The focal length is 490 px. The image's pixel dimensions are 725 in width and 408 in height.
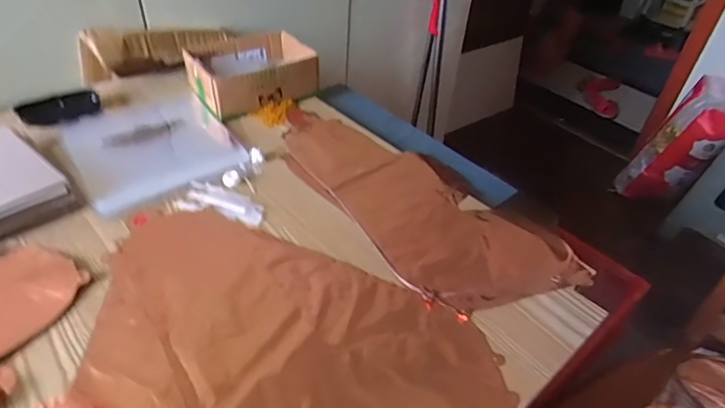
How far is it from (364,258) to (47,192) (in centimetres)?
38.6

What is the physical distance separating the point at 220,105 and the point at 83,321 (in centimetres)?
38.5

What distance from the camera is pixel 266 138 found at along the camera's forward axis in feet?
2.472

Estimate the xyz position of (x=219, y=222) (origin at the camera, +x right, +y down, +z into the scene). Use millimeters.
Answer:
(-173, 23, 596)

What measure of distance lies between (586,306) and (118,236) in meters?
0.532

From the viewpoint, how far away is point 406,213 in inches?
24.71

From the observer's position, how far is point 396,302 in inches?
20.70

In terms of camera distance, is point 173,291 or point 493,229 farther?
point 493,229

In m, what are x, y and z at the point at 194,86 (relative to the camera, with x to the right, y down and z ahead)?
(-0.276, -0.194, 0.811)

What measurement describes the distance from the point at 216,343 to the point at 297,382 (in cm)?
9.1

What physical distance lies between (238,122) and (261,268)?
0.319 meters

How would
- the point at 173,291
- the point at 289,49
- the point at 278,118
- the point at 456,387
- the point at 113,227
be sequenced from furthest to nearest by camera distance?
the point at 289,49 → the point at 278,118 → the point at 113,227 → the point at 173,291 → the point at 456,387

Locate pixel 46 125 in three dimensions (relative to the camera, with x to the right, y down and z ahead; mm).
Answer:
(-466, -115, 726)

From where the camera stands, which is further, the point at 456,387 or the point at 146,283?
the point at 146,283

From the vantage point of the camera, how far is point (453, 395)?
1.461 feet

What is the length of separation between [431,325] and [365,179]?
23.7 cm

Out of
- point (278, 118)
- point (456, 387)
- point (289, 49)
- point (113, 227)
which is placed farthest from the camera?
point (289, 49)

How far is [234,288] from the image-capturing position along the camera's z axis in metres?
0.523

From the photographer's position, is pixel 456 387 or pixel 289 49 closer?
pixel 456 387

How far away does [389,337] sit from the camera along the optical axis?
19.26 inches

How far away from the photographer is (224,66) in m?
0.824

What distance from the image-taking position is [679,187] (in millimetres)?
2127

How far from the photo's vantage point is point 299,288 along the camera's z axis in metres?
0.527
